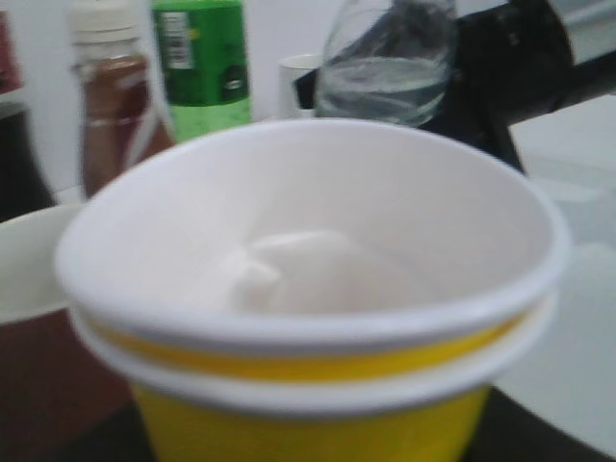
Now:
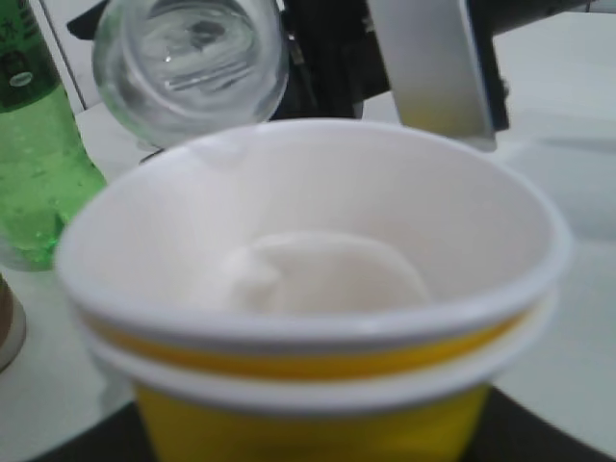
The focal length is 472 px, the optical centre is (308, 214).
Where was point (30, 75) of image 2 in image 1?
[239, 83]
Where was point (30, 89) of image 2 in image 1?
[234, 93]
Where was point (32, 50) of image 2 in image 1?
[242, 67]
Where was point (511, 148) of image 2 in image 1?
[588, 194]
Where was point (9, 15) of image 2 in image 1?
[233, 41]
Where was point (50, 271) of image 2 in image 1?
hidden
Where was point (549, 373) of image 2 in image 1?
[609, 340]
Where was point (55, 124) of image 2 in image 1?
[241, 121]
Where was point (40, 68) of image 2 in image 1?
[243, 81]
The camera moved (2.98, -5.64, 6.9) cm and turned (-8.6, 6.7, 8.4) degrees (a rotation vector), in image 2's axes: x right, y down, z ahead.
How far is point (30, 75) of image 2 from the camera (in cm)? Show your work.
Same point in image 1: (239, 83)
Lens distortion: small
Without the rotation = (239, 83) rotated by (8.6, -6.7, -8.4) degrees = (150, 15)
Disparity in x = 150 - 30 = 120 px
Pixels from centre = 150 - 308 = -158 px
Depth = (focal length * move right - pixels from centre * move ahead) / disparity = (472 * 2.98 - (-158) * 6.9) / 120 = (1406.56 - (-1090.2)) / 120 = 2496.76 / 120 = 20.8 cm
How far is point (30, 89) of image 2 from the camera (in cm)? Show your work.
Same point in image 1: (234, 93)
Lens distortion: small
Without the rotation = (234, 93) rotated by (8.6, -6.7, -8.4) degrees = (147, 27)
Disparity in x = 147 - 30 = 117 px
Pixels from centre = 147 - 308 = -161 px
Depth = (focal length * move right - pixels from centre * move ahead) / disparity = (472 * 2.98 - (-161) * 6.9) / 117 = (1406.56 - (-1110.9)) / 117 = 2517.46 / 117 = 21.5 cm
